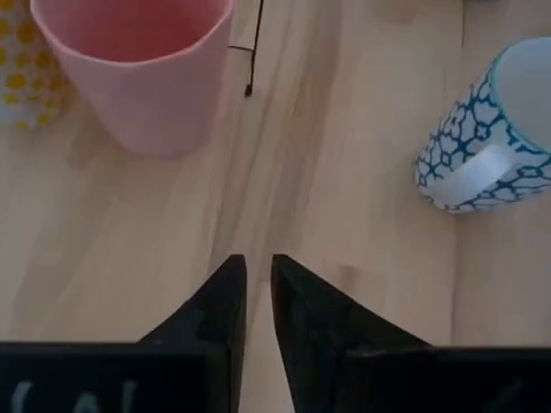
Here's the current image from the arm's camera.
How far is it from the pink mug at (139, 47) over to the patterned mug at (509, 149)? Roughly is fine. Between the pink mug at (139, 47) and the patterned mug at (509, 149), the distance is 22 cm.
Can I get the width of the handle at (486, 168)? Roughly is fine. Side to side, the width of the handle at (486, 168) is about 2 cm.
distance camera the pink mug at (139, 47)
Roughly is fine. The pink mug at (139, 47) is at a depth of 23 cm.
